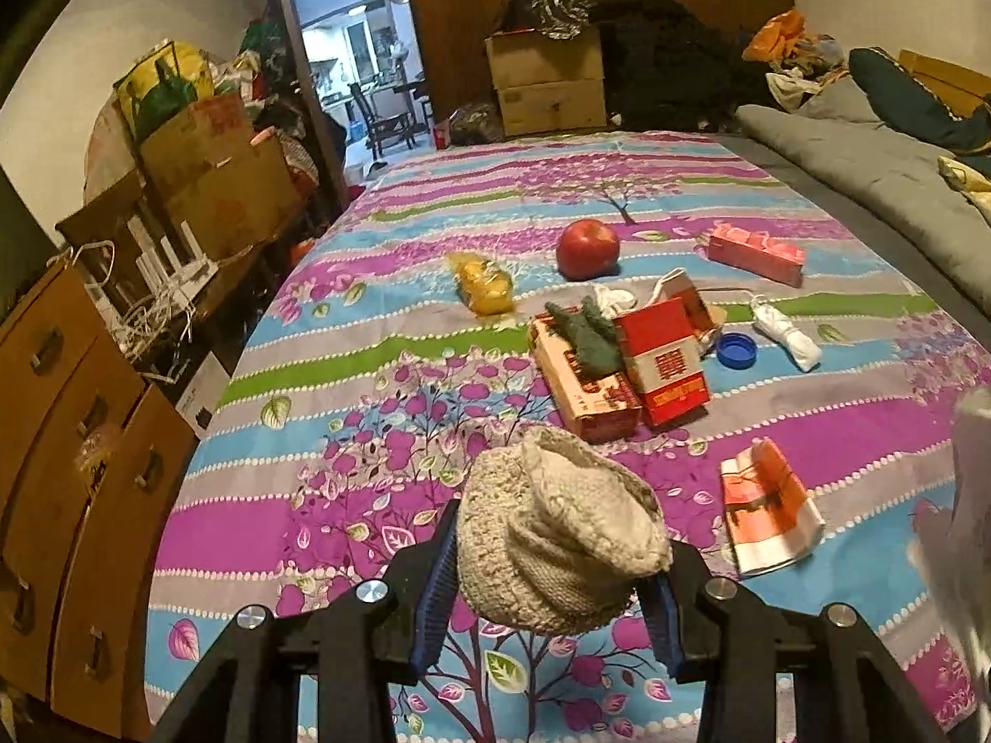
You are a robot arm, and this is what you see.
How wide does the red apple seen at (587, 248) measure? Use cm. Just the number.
7.8

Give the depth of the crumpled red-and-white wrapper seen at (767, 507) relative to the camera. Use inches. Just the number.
9.9

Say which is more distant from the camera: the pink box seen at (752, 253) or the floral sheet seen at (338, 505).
pink box

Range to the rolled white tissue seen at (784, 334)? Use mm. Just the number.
369

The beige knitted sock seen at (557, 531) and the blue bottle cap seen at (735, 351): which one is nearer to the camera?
beige knitted sock

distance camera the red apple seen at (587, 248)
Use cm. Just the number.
47.1

